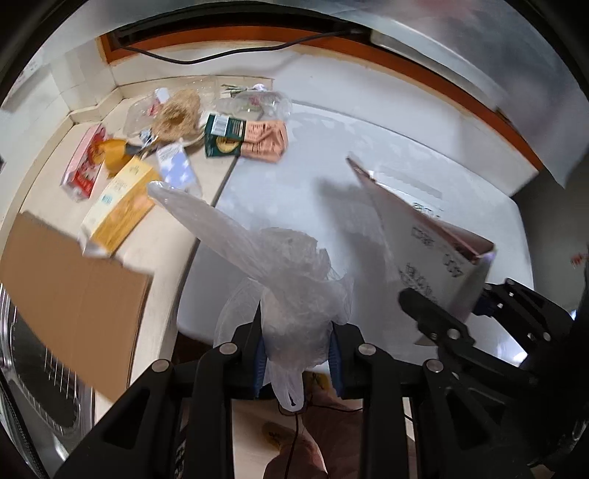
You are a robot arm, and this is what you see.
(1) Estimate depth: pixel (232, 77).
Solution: 12.2 inches
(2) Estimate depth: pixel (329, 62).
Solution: 10.2 inches
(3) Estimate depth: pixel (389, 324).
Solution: 8.8 inches
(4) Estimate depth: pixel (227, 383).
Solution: 2.4 inches
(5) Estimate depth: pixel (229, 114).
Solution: 12.4 inches
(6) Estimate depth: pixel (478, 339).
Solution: 8.9 inches
